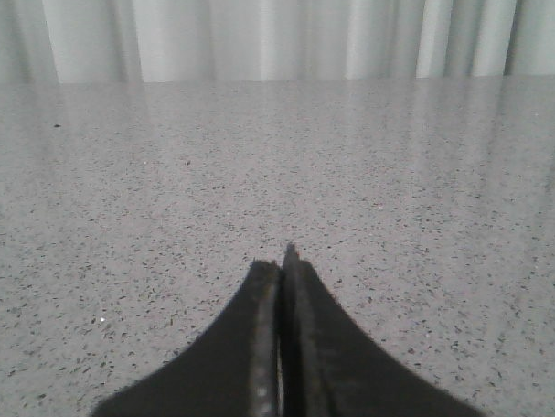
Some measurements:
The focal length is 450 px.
<question>Can you tell how far point (365, 360) is from the camera? Reply in plain English.</question>
<answer>The camera sees point (365, 360) at a depth of 7.4 cm.</answer>
<question>Okay, point (194, 139) versus point (495, 206): which one's closer to the camera? Reply in plain English.</question>
<answer>In this photo, of point (194, 139) and point (495, 206), the one closer to the camera is point (495, 206).</answer>
<question>Estimate how far from the lens point (185, 30) is. Reply in plain English.</question>
<answer>Measured from the camera, point (185, 30) is 65.0 cm away.</answer>
